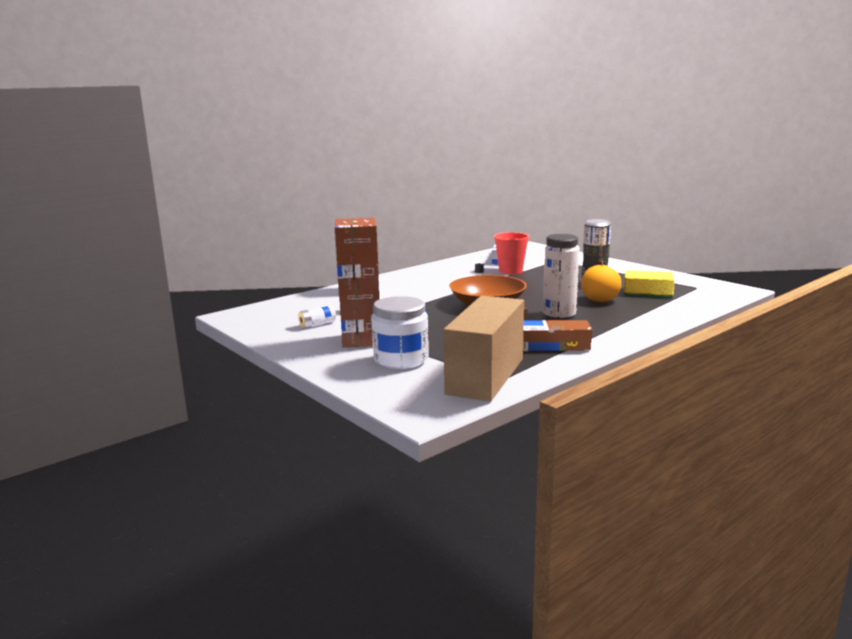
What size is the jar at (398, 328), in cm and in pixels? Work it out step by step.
Physical size ≈ 11.3 cm
Edges: (398, 295), (400, 368)
Size in the image = √((400 − 398)² + (368 − 295)²) = 73 px
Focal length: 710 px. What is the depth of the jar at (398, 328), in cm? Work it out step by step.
Depth = focal length × physical size ÷ size in the image = 710 × 11.3 ÷ 73 = 109.9 cm
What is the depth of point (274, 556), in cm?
216.3
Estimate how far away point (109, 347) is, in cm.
275.6
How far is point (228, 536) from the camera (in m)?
2.266
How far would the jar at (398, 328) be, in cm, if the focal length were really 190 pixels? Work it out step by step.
Depth = focal length × physical size ÷ size in the image = 190 × 11.3 ÷ 73 = 29.4 cm
